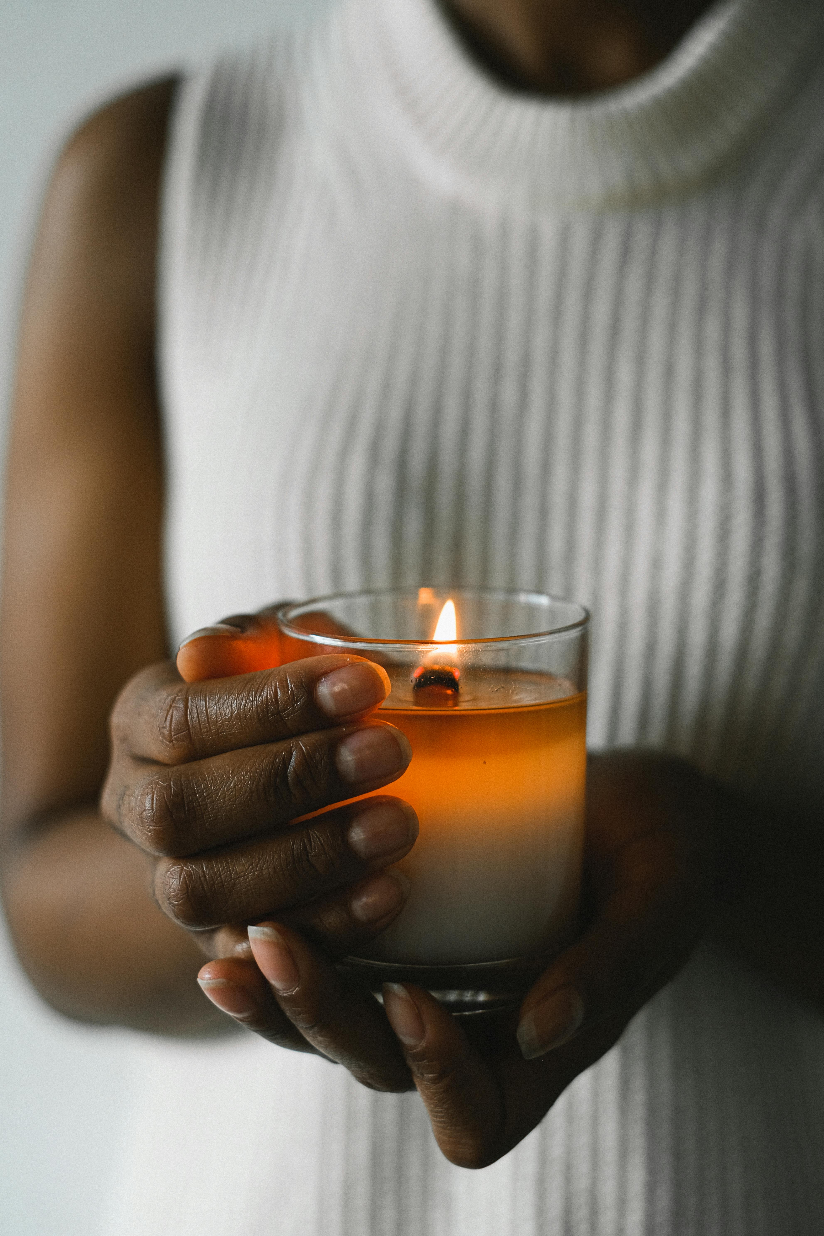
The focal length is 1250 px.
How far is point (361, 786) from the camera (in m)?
0.281
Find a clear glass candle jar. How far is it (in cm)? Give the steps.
Pixel: (472, 777)
Opposite edges: (454, 588), (498, 1004)
Size in the image = sqrt((498 - 454)^2 + (1004 - 588)^2) = 418 px
Real size: about 10.1 cm
Distance from the camera = focal length * real size / size in the image = 1250 * 10.1 / 418 = 30.2 cm
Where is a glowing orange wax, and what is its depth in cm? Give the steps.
Pixel: (491, 821)
Opposite edges: (466, 962), (520, 673)
Size in the image = sqrt((520 - 466)^2 + (962 - 673)^2) = 294 px
Real size: about 7.1 cm
Distance from the camera = focal length * real size / size in the image = 1250 * 7.1 / 294 = 30.2 cm
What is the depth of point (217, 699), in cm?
28.8
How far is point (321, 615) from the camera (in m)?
0.332
